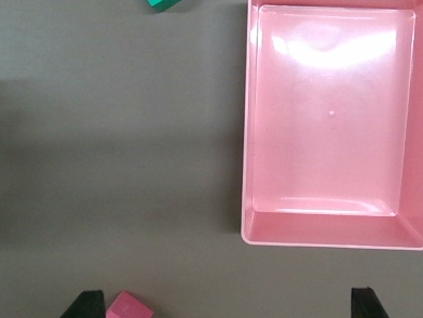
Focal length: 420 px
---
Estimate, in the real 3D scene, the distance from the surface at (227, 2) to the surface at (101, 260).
43.1 cm
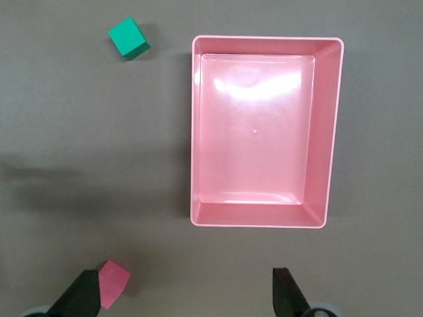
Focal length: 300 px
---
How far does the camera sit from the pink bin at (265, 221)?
53.9 cm
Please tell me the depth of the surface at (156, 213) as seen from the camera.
62.1 cm
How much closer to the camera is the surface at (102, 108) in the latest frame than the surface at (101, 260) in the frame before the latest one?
9.0 cm
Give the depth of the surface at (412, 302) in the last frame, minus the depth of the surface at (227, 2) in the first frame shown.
8.6 cm
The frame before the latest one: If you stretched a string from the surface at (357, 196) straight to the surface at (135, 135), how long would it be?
33.9 cm
